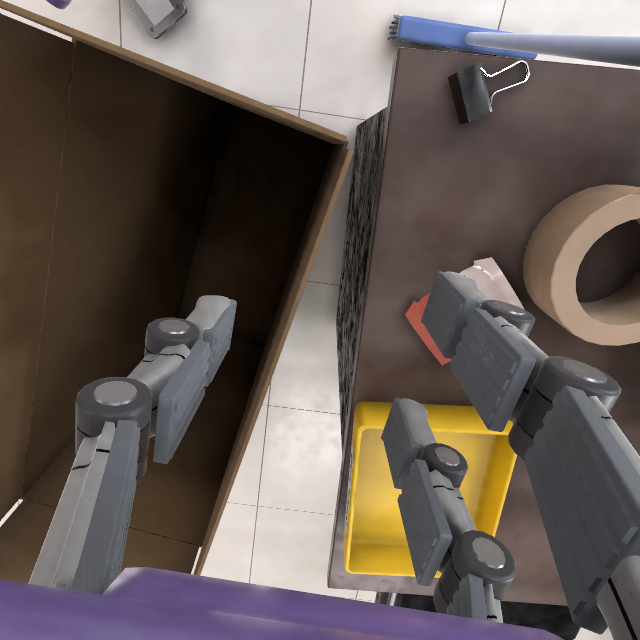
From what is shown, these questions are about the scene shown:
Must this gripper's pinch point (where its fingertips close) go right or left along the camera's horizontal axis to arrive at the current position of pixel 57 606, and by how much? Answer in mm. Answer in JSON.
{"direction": "left", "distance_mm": 17}

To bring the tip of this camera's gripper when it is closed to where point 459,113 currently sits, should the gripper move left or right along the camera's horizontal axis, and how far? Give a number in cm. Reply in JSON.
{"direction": "right", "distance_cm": 9.7}

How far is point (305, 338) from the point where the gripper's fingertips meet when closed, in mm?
1044

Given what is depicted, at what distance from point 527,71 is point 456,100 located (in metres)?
0.050

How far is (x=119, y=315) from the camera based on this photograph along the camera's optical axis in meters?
0.705

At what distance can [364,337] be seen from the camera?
373 millimetres

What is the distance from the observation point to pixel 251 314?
1.160 metres

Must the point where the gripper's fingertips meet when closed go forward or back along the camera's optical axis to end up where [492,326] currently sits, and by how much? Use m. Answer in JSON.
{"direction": "back", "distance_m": 0.039}

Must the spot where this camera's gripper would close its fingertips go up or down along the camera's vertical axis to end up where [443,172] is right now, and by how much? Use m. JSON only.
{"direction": "up", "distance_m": 0.126}

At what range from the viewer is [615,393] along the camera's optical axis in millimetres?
83

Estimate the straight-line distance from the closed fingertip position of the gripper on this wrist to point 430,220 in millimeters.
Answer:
226

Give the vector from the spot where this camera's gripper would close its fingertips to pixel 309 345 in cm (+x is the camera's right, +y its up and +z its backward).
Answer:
(-3.0, -5.6, -105.1)

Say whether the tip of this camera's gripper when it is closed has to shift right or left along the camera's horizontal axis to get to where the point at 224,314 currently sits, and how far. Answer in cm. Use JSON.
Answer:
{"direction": "left", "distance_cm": 3.2}

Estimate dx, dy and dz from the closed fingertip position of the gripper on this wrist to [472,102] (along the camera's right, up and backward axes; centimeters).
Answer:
(10.2, 16.2, -14.2)

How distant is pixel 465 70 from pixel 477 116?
1.17 inches

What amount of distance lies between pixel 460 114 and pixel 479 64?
0.032m

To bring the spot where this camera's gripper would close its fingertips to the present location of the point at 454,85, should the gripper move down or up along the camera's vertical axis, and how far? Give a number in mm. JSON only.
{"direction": "up", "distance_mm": 175}

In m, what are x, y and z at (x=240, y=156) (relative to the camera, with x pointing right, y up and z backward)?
(-0.188, 0.386, -1.008)

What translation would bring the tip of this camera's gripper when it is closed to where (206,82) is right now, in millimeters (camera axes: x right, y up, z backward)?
(-72, 165, -123)

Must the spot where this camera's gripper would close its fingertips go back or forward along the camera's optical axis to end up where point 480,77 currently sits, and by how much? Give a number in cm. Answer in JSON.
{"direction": "forward", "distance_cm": 13.7}
